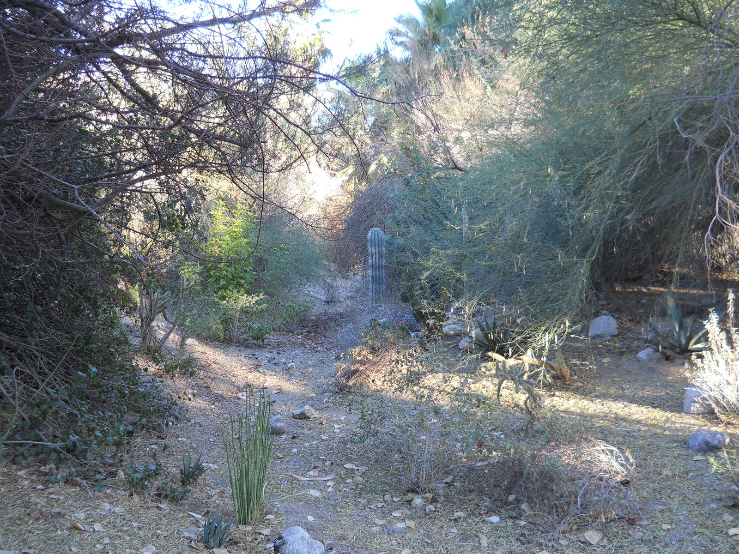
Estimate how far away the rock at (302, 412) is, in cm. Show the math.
Opposite edges: (292, 415), (315, 410)
Physical span ≈ 20.4 cm
Span in the image = sqrt((315 - 292)^2 + (415 - 410)^2) = 24 px
Focal length ≈ 790 px
Depth = focal length * physical span / span in the image = 790 * 20.4 / 24 = 671.5 cm
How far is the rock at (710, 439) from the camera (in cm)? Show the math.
Opposite edges: (686, 441), (729, 441)
Physical span ≈ 32.6 cm
Span in the image = 729 - 686 = 43 px
Depth = focal length * physical span / span in the image = 790 * 32.6 / 43 = 598.9 cm
